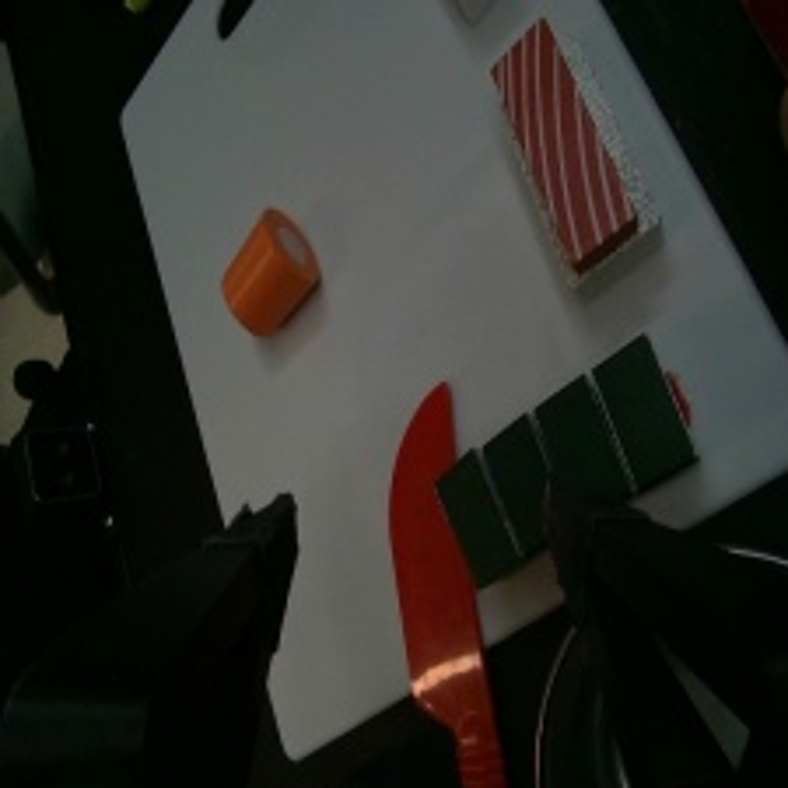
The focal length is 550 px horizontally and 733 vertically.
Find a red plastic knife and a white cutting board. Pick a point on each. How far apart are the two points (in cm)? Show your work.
Red plastic knife: at (443, 639), depth ≈ 24.4 cm
White cutting board: at (376, 127), depth ≈ 27.7 cm
Offset across the image ≈ 18.7 cm
Depth offset = 27.7 − 24.4 = 3.3 cm
Straight-line distance = √(offset across the image² + depth offset²) = √(18.7² + 3.3²) = 19.0 cm
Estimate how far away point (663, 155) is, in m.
0.212
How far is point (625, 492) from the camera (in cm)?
17.9
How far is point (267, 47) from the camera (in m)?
0.317
